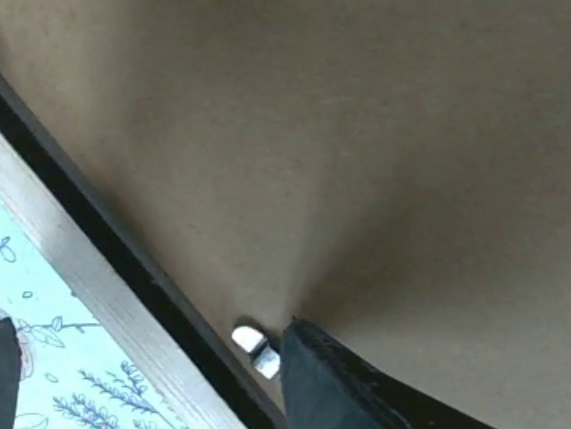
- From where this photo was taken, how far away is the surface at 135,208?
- 0.153 m
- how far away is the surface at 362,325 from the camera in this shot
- 0.146 m
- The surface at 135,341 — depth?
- 0.164 m
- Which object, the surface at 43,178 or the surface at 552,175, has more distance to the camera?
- the surface at 43,178
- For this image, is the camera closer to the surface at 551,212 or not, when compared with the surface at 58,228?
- yep
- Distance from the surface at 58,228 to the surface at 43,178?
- 0.012 m
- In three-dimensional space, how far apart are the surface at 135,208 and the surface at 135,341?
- 0.034 m
